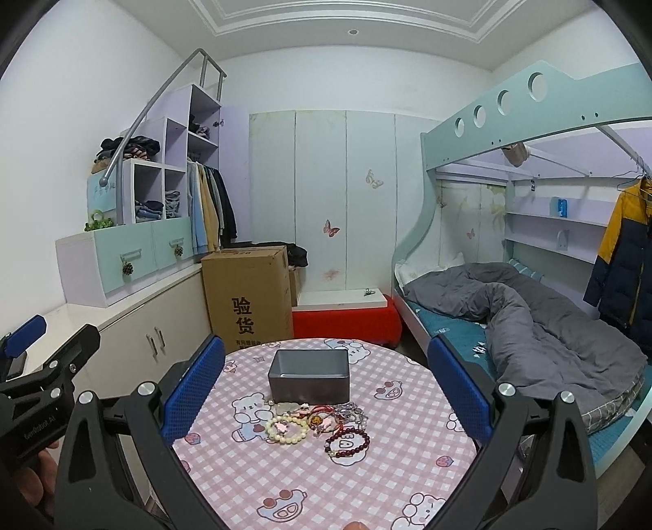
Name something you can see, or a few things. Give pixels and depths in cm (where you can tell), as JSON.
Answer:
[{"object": "grey duvet", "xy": [529, 318], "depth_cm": 80.0}, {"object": "cardboard box", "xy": [248, 294], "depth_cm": 128.9}, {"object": "dark red bead bracelet", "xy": [347, 442]}, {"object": "cream bead bracelet", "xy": [286, 428]}, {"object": "open grey metal box", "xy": [309, 373]}, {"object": "pink checked cloth", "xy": [346, 489]}]

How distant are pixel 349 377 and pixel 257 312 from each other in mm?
1010

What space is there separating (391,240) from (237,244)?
1.191 meters

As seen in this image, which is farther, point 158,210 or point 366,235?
point 366,235

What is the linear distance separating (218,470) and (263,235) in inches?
70.73

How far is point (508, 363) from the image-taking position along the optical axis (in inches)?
25.10

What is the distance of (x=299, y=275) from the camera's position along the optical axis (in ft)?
6.387

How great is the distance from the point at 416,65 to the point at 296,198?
1660mm

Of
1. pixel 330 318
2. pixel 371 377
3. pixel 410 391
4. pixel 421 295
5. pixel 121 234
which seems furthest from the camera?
pixel 330 318

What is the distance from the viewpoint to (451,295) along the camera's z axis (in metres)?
1.383

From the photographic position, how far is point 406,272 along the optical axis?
184.7cm

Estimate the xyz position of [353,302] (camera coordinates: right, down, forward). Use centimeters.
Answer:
(19.9, 25.6, 175.3)

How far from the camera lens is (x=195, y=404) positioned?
0.245 feet

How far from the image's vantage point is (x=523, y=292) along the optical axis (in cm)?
113.6

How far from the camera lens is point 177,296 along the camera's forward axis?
103.9cm

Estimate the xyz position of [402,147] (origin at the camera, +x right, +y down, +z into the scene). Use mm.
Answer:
(613, -939, 1779)

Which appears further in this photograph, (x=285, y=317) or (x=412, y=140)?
(x=412, y=140)

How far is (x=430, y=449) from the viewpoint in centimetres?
28.1
